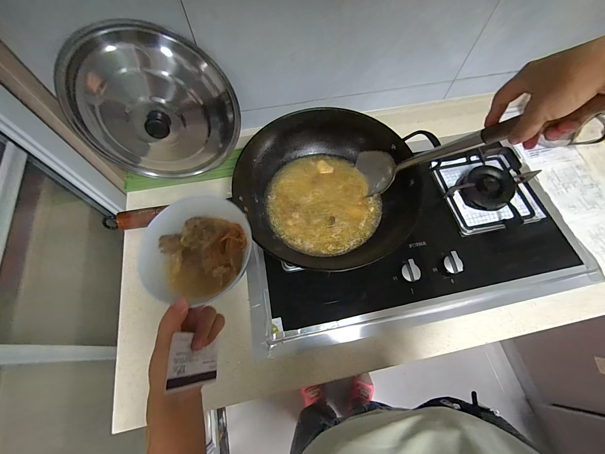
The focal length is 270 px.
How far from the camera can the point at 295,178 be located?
1.975ft

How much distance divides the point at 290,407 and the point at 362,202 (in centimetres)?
101.7

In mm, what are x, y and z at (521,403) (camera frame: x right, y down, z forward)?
(912, 738, 1139)

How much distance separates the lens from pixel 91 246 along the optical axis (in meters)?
0.620

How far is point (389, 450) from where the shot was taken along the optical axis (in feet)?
0.732

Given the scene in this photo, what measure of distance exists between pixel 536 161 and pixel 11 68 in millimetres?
1149

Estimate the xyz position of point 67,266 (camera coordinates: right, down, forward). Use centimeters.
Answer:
(-47.5, 7.9, 55.2)

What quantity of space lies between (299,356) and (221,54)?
1.962 feet

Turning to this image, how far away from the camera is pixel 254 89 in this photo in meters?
0.585

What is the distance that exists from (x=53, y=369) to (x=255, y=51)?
0.689 metres

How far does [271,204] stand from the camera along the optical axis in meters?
0.574

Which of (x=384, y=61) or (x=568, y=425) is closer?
(x=384, y=61)

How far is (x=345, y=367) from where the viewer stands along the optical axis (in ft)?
1.747

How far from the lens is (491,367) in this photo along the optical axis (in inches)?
47.48

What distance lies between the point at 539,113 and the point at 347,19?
44.5cm

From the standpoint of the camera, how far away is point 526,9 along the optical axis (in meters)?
0.608

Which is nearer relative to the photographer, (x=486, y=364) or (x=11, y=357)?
(x=11, y=357)

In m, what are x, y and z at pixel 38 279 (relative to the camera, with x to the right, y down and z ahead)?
(-0.468, 0.094, 0.484)

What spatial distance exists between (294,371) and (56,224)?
551mm

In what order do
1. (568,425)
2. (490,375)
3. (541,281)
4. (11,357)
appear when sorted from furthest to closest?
(490,375) → (568,425) → (541,281) → (11,357)

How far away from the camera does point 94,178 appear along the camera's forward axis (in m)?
0.642

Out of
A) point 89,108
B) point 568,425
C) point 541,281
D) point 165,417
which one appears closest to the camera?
point 165,417

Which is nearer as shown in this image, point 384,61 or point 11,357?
point 11,357
